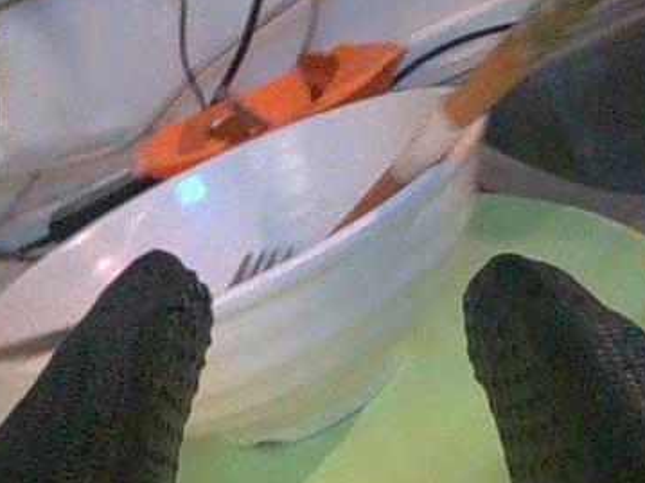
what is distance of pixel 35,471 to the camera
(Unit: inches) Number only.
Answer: 2.4
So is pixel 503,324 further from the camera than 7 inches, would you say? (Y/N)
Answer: N
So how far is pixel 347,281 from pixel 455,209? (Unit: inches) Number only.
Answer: 1.4
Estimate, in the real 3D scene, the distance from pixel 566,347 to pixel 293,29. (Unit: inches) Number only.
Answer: 21.9
